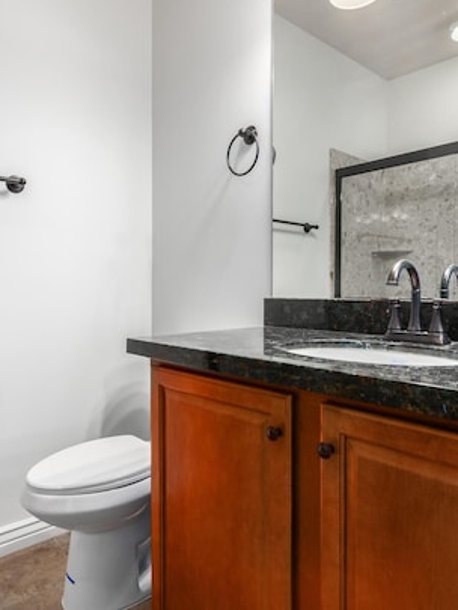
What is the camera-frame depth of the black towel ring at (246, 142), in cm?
160.4
